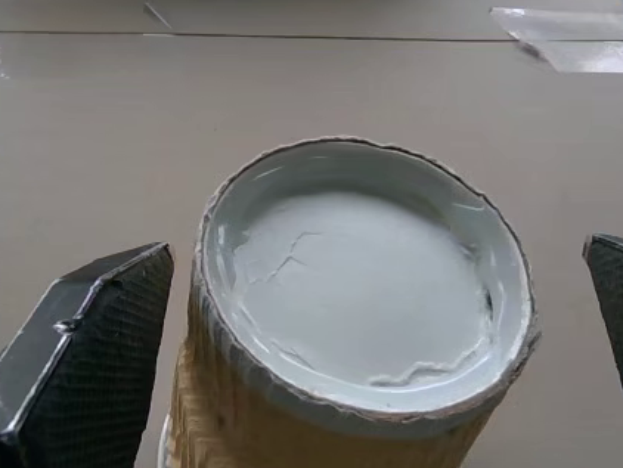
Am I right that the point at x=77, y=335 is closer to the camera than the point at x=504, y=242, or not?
yes
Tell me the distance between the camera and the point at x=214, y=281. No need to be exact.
82mm
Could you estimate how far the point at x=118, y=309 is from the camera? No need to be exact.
78mm
